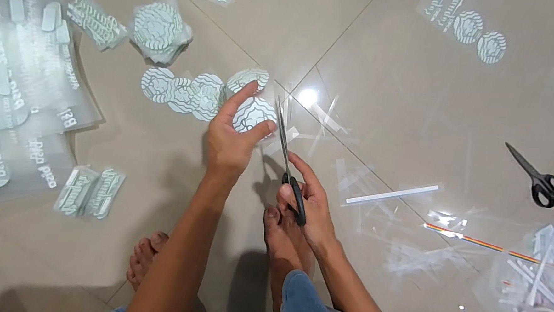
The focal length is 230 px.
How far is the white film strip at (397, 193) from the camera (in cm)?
53.3
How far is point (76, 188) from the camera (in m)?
0.444
